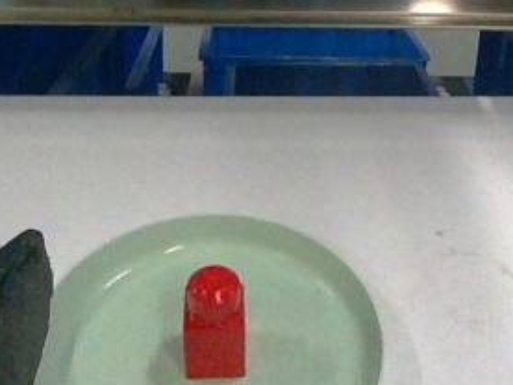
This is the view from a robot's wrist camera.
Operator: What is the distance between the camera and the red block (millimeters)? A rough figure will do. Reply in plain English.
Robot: Looks like 361 mm.
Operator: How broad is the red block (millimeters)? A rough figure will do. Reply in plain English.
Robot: Looks like 30 mm.
